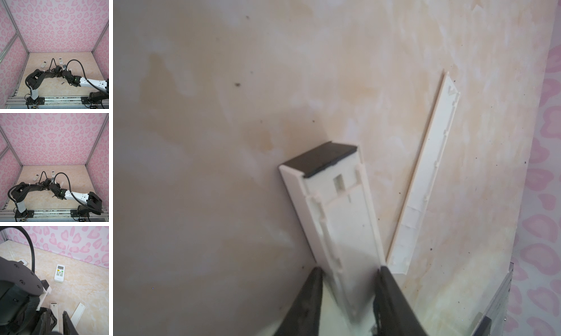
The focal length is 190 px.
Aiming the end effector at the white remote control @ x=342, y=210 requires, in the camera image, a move up.
